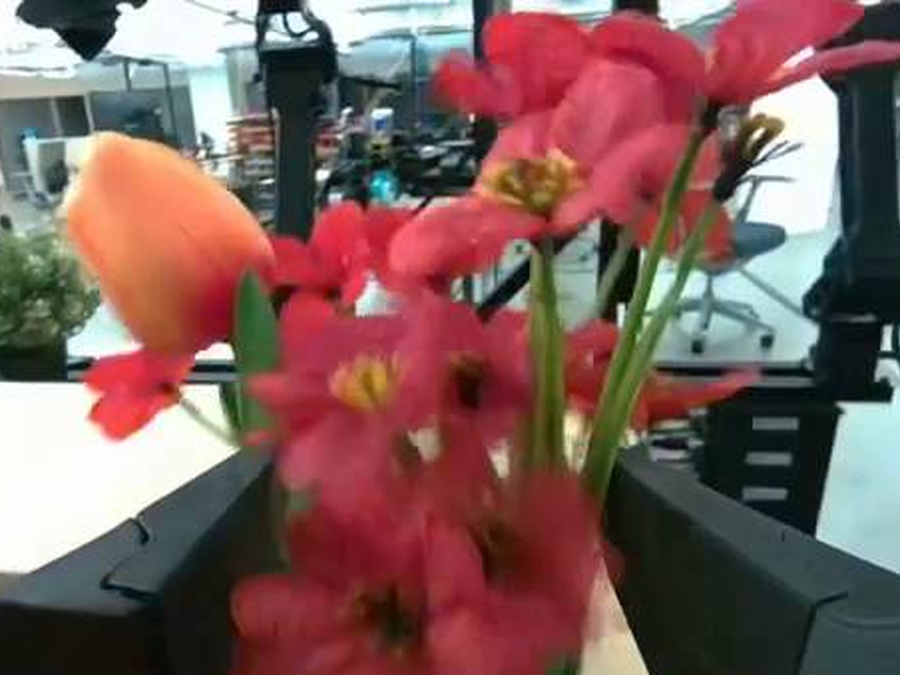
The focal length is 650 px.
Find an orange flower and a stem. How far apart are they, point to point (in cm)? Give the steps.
Orange flower: at (168, 235), depth ≈ 11.4 cm
Stem: at (596, 464), depth ≈ 10.4 cm
Gap in the image plane ≈ 8.3 cm
Depth gap = 11.4 − 10.4 = 1.0 cm
Total distance = √(gap in the image plane² + depth gap²) = √(8.3² + 1.0²) = 8.4 cm
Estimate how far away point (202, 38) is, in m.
4.015
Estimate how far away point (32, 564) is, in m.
0.263
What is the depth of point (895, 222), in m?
0.630
